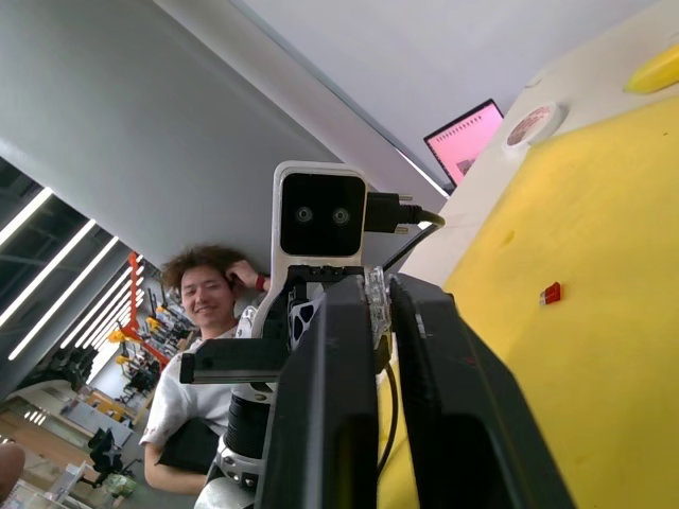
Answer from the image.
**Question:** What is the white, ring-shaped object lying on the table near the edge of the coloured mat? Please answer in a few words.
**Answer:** A roll of tape

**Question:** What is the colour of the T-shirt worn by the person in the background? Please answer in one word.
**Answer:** White

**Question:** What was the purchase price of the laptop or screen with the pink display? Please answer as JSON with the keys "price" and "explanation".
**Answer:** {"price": null, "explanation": "The price cannot be determined from the photo."}

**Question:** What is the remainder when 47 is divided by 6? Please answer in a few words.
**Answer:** The remainder is five.

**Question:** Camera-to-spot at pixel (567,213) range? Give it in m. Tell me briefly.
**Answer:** 0.419 metres or so.

